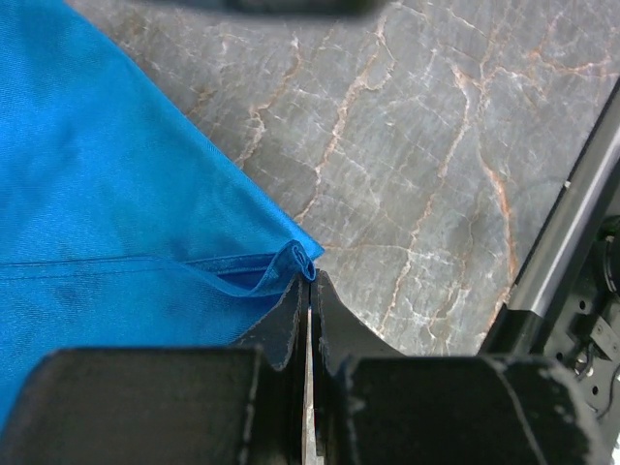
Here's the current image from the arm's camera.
Query: Depth estimate for the curled napkin at <116, 194>, please. (in centimetres) Round it. Answer in JSON.
Result: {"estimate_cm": 16}
Query: Could you tell me how far apart the spot at <448, 88> and the curled napkin at <116, 194> really are? (in centimetres) Round it. Answer in JSON.
Result: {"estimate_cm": 20}
Query: Give the depth of the spot at <428, 120> relative to the camera. (in centimetres) Round it. Answer in JSON.
Result: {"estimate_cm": 23}
Query: What distance is the spot at <74, 296> from the camera at? (in centimetres) Round it. Answer in JSON.
Result: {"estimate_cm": 15}
Query: quick check: the spot at <74, 251> or the spot at <342, 31> closer to cam? Answer in JSON.
Result: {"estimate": "spot at <74, 251>"}
Query: Farther one, the spot at <418, 304> or the spot at <561, 164>? Answer in JSON.
Result: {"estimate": "spot at <561, 164>"}
Query: How far back from the lens is the spot at <448, 88>? (in centimetres) Round it. Answer in JSON.
Result: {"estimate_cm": 24}
